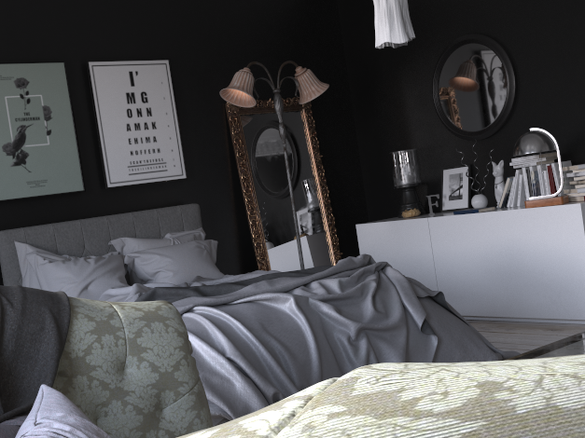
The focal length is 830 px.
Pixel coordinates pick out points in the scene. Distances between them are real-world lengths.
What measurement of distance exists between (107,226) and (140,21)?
1.86 meters

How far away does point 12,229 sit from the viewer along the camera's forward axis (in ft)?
20.5

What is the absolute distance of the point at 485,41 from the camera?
708 centimetres

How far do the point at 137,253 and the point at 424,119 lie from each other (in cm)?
307

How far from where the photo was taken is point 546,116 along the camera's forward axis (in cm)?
678

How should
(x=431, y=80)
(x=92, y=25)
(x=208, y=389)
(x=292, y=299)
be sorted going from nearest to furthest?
1. (x=208, y=389)
2. (x=292, y=299)
3. (x=92, y=25)
4. (x=431, y=80)

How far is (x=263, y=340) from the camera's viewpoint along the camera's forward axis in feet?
14.4

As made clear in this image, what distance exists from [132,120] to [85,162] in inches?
22.1

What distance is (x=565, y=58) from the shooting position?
6.58 metres

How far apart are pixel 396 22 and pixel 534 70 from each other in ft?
11.0

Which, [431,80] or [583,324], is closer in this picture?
[583,324]

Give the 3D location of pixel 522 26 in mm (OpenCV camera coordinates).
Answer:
(1878, -1578, 6851)

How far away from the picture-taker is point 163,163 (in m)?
7.17

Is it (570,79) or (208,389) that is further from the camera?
(570,79)

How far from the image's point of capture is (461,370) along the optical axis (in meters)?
0.38

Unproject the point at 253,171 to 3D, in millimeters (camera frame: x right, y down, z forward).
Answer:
(-366, -438, 7690)

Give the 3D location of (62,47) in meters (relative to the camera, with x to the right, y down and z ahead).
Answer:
(-1.88, -1.40, 6.74)

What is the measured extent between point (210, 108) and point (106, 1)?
4.26 feet

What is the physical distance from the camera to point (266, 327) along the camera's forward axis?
448 cm

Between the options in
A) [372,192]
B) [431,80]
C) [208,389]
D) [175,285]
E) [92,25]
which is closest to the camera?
[208,389]

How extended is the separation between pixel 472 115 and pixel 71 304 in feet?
17.9

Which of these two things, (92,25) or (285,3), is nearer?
(92,25)

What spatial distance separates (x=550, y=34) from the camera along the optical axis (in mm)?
6657
